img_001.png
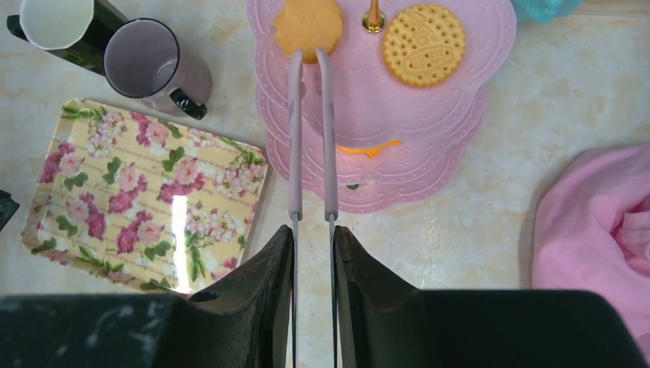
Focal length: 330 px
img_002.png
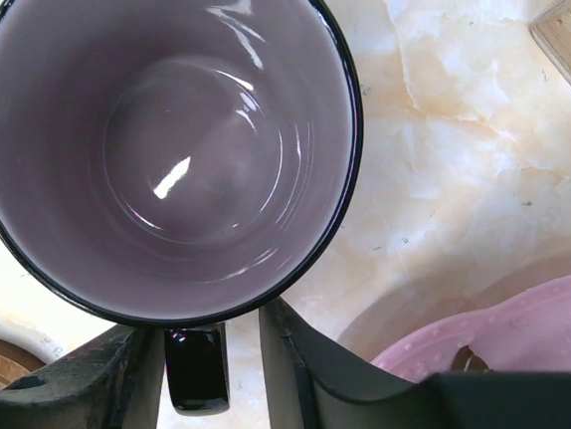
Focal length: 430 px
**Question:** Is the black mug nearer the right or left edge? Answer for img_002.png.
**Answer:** Left

